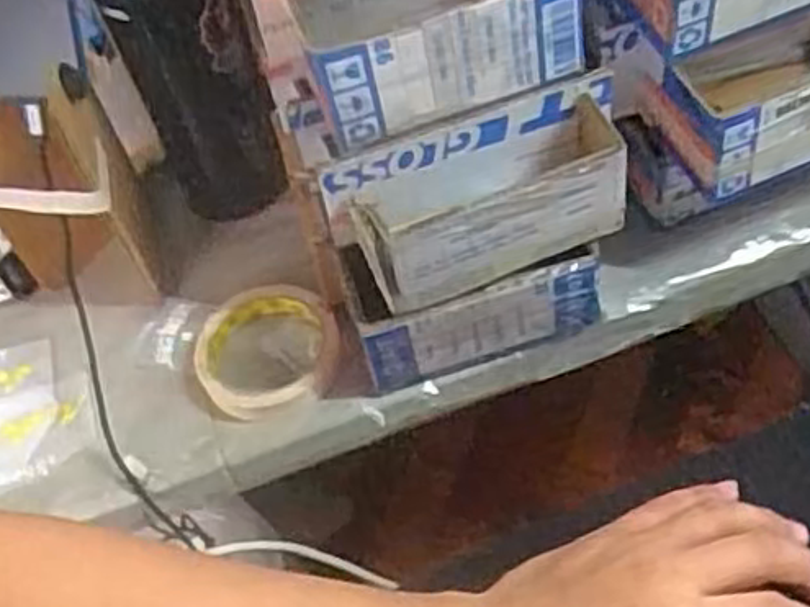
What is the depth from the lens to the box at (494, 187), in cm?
60.5
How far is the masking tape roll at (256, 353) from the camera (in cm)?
68.1
